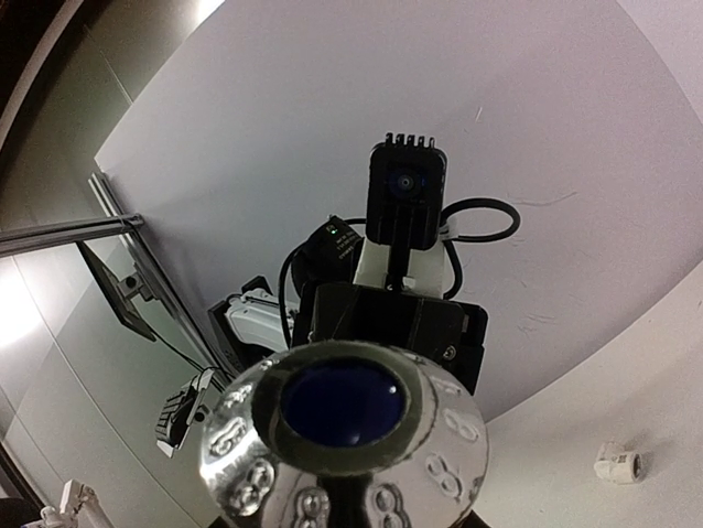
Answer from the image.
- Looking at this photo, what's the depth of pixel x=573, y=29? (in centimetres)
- 49.5 centimetres
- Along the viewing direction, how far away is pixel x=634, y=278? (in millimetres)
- 545 millimetres
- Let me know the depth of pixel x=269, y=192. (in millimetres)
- 668 millimetres
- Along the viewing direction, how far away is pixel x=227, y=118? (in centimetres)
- 66.1 centimetres
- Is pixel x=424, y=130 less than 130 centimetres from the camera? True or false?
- true
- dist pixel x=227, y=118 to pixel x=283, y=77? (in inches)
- 5.3 inches
